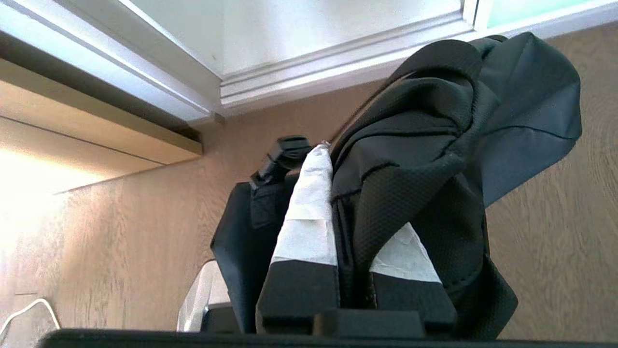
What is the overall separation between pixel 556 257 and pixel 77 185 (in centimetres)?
158.6

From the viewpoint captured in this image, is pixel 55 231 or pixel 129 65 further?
pixel 55 231

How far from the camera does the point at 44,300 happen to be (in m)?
1.24

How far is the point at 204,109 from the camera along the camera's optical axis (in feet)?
3.11

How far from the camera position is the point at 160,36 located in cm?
76.3

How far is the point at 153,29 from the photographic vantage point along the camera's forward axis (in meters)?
0.75

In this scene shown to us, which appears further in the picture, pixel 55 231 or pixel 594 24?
pixel 55 231

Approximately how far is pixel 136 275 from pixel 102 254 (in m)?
0.19

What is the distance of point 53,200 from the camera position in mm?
1306

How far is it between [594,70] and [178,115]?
109.8 cm

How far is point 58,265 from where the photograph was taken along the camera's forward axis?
4.069 ft

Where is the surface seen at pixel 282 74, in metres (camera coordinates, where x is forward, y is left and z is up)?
(0.945, 0.082, 0.311)

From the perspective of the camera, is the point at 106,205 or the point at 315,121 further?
the point at 106,205

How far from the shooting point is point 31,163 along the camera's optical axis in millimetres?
940

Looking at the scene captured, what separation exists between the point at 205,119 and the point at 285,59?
0.32 m

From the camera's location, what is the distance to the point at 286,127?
983 mm

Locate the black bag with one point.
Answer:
[434,145]

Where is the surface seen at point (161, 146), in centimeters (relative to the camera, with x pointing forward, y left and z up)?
(90.8, 43.3, 8.8)
